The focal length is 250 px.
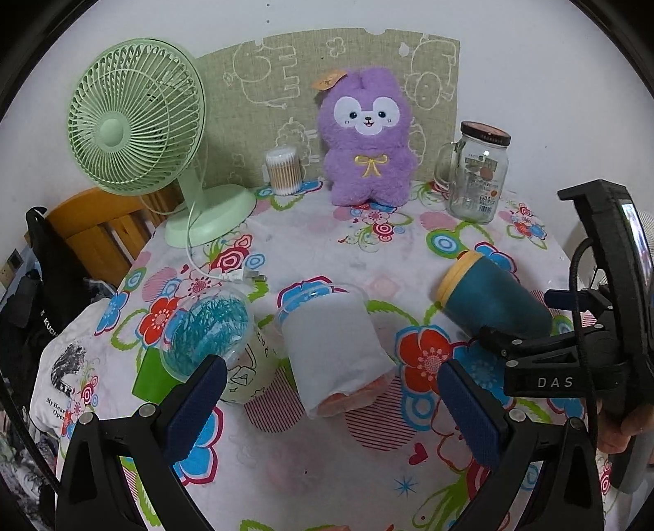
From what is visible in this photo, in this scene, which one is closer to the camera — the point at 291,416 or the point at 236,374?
the point at 236,374

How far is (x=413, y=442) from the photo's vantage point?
0.476 feet

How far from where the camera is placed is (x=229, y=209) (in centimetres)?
37.3

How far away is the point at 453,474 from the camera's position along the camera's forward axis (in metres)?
0.119

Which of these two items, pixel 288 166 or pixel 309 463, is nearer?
pixel 309 463

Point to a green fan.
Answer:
(138, 121)

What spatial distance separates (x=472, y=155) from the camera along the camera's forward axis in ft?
0.896

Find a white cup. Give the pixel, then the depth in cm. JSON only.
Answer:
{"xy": [336, 348], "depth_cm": 14.7}

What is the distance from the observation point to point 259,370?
0.167m

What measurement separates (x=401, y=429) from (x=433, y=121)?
449 mm

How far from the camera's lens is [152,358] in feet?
0.532

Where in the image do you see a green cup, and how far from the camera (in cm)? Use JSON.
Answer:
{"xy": [153, 376], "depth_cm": 15.3}

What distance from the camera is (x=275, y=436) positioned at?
0.159 metres

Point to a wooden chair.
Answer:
(101,228)

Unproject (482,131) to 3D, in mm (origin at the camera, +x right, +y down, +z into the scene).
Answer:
(193, -173, 242)

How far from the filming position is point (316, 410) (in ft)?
0.456

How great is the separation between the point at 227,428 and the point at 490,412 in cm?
19.0

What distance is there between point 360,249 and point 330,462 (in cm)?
23.2

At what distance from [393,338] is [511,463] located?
0.578ft

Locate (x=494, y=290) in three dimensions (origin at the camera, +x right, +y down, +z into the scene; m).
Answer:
(0.140, 0.018, 0.178)
